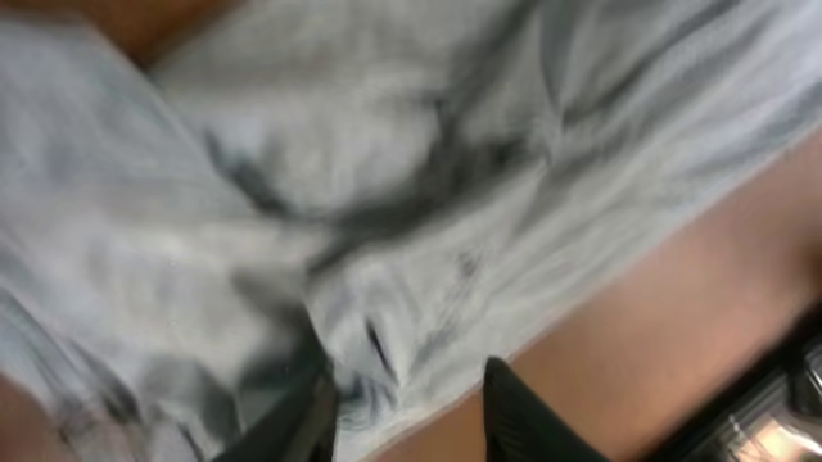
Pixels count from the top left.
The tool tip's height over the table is ten centimetres.
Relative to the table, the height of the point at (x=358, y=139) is zero centimetres.
